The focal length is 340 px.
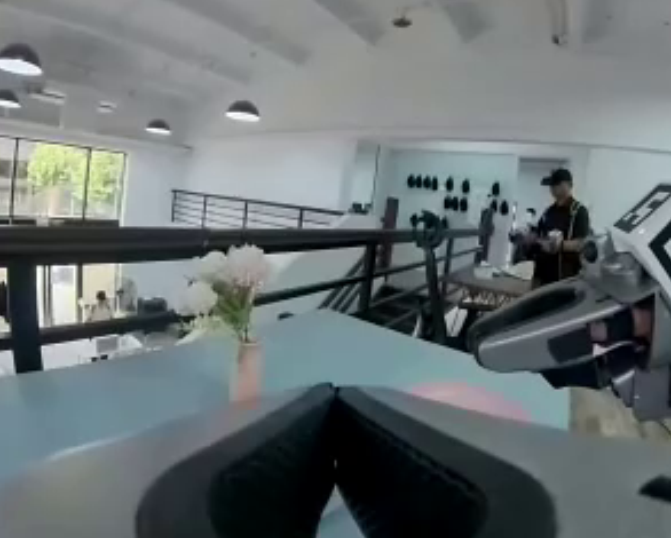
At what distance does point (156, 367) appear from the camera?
0.678 metres

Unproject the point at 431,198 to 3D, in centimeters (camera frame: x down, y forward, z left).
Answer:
(-119.2, 572.0, -165.3)

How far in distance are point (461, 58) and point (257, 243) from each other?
14.966ft

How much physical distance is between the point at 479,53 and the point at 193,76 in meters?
5.086

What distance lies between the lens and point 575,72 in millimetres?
3332

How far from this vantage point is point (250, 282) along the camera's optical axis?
501 millimetres

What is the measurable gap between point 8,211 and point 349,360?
762.3cm

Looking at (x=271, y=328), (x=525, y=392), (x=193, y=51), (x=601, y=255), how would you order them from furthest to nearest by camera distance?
(x=193, y=51), (x=271, y=328), (x=525, y=392), (x=601, y=255)

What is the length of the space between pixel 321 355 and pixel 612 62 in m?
4.800

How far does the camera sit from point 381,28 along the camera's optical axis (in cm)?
427.6

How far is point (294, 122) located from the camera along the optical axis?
5583 mm

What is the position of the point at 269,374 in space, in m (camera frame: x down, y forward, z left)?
(0.231, 0.741, 0.142)

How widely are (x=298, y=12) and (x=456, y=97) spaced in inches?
98.45

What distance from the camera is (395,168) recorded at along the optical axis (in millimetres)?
5956

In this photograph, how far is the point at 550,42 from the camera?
3.414m

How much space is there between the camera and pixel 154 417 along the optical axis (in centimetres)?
52.2

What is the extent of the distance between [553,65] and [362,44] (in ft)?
9.247

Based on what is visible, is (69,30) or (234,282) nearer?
(234,282)

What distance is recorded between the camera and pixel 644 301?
0.598 ft

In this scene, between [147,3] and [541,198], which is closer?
[147,3]

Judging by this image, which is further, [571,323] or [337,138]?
[337,138]

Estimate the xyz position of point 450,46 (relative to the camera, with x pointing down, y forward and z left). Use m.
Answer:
(-3.075, 4.128, -1.645)

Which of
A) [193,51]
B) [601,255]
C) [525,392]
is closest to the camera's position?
[601,255]
